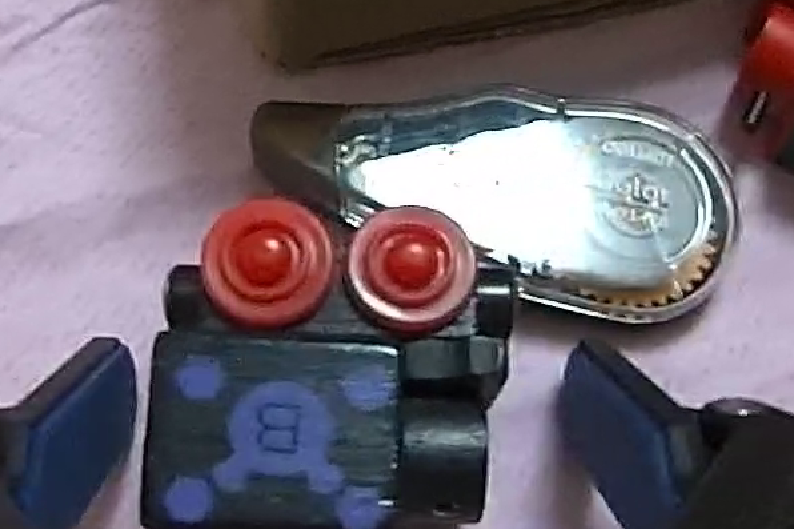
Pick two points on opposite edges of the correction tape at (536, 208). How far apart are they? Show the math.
Actual size ~ 8.6 cm
Opposite edges: (253, 151), (736, 232)
Apparent size = sqrt((736 - 253)**2 + (232 - 151)**2) = 490 px
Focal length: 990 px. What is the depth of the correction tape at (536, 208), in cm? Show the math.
Distance = focal length * actual size / apparent size = 990 * 8.6 / 490 = 17.4 cm
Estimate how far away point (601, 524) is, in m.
0.147
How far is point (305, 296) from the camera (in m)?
0.134
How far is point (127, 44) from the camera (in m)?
0.195
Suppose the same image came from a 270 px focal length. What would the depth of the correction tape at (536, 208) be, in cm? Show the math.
Distance = focal length * actual size / apparent size = 270 * 8.6 / 490 = 4.7 cm
